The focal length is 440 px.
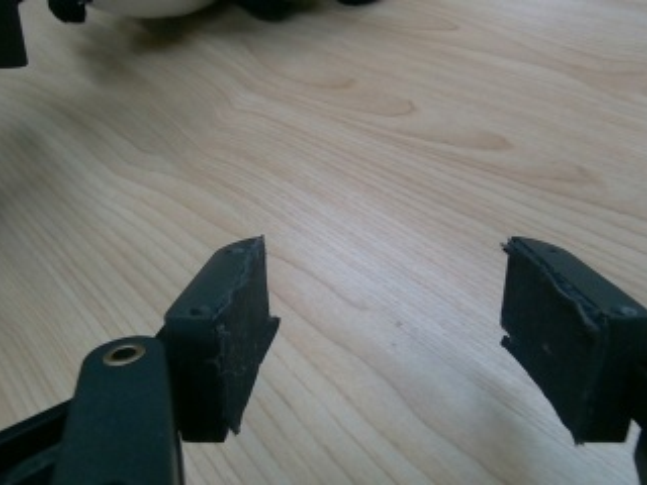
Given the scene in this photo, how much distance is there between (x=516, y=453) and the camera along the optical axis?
0.12m

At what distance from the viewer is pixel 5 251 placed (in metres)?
0.24

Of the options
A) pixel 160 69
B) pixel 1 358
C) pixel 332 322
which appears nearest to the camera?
pixel 332 322

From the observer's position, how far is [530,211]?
16.5 centimetres

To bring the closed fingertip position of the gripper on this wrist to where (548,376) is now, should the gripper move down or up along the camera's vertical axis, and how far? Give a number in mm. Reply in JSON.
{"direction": "down", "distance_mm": 19}

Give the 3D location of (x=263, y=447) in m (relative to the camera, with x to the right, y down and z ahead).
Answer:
(-0.020, 0.068, 0.147)

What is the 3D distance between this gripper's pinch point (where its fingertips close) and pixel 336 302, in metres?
0.06

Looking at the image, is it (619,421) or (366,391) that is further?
(366,391)

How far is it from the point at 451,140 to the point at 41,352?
0.661 feet

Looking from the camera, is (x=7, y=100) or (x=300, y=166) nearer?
(x=300, y=166)

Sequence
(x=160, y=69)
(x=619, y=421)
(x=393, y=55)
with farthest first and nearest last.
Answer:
(x=160, y=69)
(x=393, y=55)
(x=619, y=421)

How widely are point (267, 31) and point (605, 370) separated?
0.920ft

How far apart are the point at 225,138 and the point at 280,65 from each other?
60 mm

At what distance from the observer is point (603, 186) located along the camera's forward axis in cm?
16.1

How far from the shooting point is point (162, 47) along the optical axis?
311mm

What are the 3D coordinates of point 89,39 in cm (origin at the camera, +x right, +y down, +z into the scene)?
(-17.9, -15.7, 34.8)

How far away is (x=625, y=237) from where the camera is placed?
0.15 metres

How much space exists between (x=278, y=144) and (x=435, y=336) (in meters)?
0.13

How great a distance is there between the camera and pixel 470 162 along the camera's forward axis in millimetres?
185

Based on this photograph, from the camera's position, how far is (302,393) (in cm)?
15.3

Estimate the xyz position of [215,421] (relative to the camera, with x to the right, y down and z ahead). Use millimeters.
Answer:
(-18, 29, 73)

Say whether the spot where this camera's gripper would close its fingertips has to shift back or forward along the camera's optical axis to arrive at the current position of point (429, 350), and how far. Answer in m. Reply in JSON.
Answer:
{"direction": "forward", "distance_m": 0.036}

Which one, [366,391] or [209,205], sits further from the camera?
[209,205]

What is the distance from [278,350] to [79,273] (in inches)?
4.47

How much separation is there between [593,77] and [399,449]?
180 millimetres

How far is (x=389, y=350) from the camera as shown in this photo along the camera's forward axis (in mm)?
152

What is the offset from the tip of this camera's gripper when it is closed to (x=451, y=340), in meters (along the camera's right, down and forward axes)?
(0.028, 0.027, 0.036)
